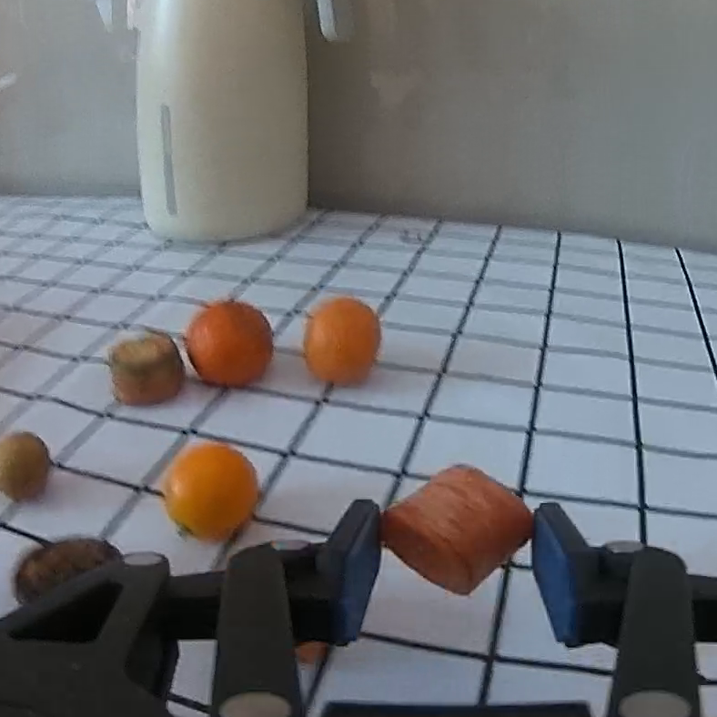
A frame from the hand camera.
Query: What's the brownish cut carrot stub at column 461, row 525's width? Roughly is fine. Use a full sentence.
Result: The width across the brownish cut carrot stub at column 461, row 525 works out to 24 mm.
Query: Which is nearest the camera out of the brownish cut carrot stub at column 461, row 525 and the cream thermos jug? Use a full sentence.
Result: The brownish cut carrot stub at column 461, row 525 and the cream thermos jug differ in depth, and the closer of them is the brownish cut carrot stub.
